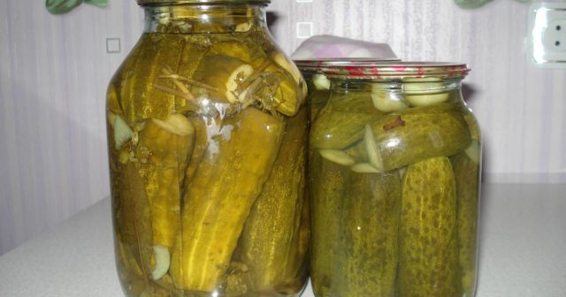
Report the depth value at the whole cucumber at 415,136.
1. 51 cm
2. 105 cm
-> 1
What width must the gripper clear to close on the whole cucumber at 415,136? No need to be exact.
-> 3 cm
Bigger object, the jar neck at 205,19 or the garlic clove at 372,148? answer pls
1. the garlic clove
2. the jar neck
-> 2
